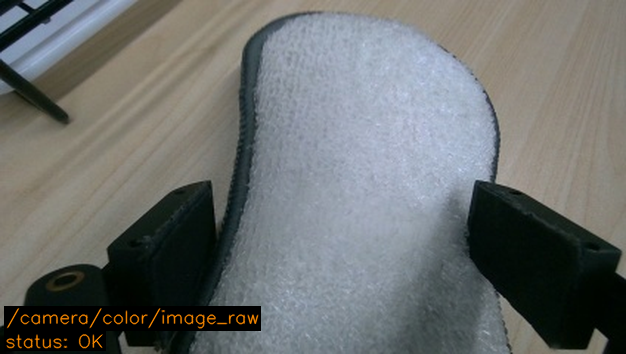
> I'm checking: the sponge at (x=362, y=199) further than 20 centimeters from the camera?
no
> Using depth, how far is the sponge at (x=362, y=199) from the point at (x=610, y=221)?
roughly 10.9 centimeters
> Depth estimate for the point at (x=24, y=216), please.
roughly 10.3 centimeters
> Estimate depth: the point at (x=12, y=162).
roughly 10.9 centimeters
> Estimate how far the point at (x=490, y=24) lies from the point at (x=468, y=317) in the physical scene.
roughly 14.5 centimeters
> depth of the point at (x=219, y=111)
roughly 12.5 centimeters
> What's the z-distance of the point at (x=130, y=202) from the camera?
roughly 10.8 centimeters
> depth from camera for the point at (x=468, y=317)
roughly 8.2 centimeters
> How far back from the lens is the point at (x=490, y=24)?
roughly 15.9 centimeters
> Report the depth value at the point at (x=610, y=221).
roughly 12.5 centimeters
